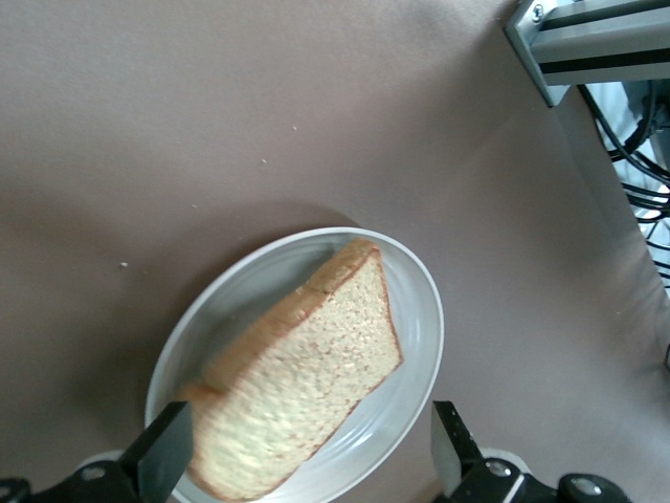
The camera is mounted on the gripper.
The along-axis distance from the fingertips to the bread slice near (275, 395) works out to 3.4 cm.
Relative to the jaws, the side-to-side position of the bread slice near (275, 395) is 2.1 cm to the left.
